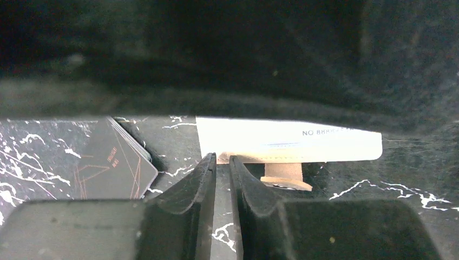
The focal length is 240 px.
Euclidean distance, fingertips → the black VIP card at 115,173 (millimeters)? My estimate: 94 millimeters.
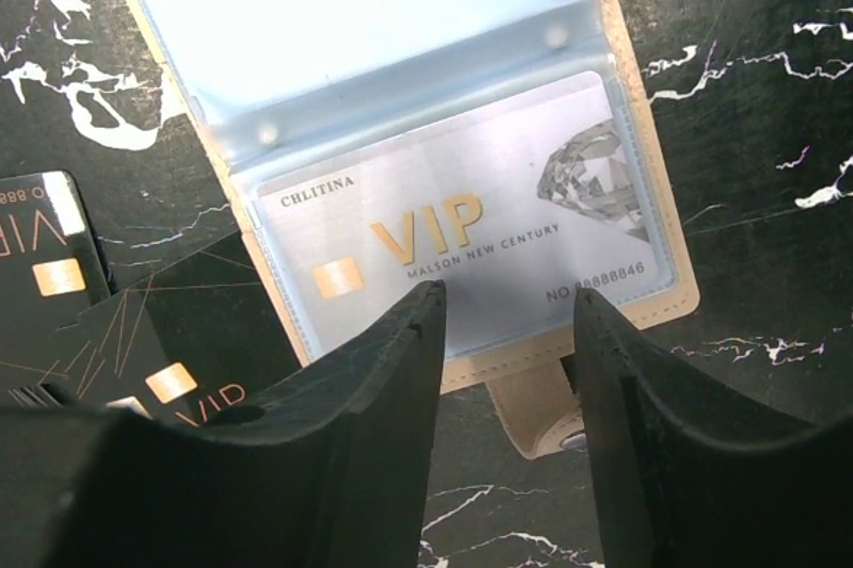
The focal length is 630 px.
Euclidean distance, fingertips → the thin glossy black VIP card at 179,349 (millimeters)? My estimate: 90 millimeters.
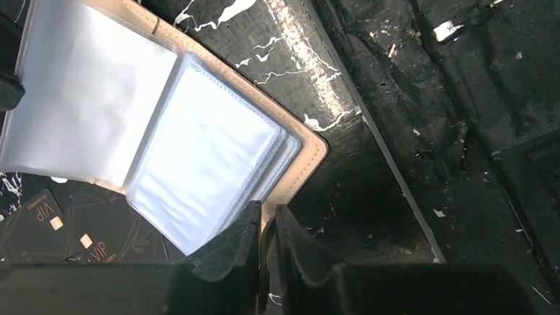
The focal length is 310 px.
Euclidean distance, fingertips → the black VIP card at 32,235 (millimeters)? My estimate: 230 millimeters.
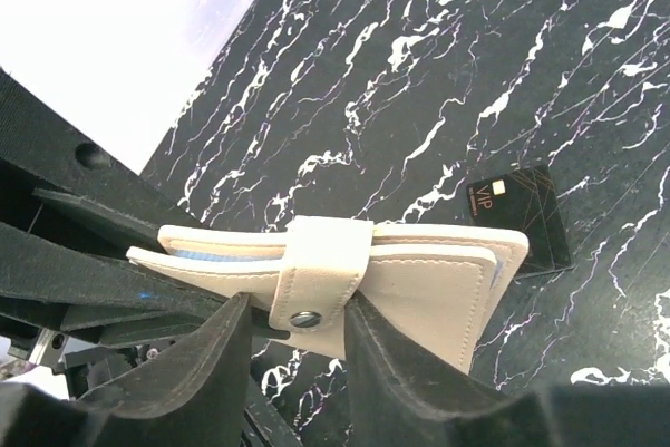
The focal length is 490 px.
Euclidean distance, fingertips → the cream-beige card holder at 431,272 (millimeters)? My estimate: 43 millimeters.
